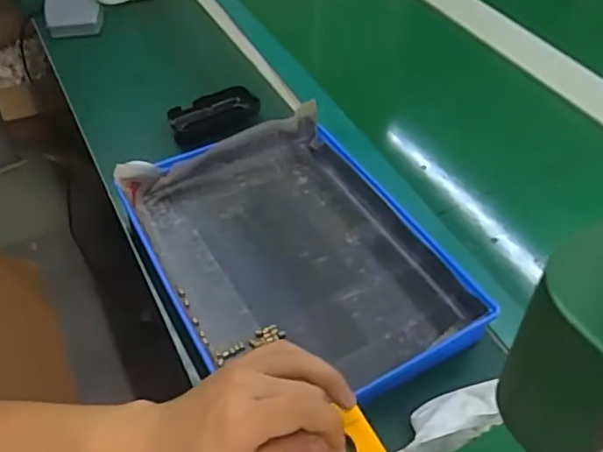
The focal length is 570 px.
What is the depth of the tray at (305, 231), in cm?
53.8
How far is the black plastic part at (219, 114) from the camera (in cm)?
68.8
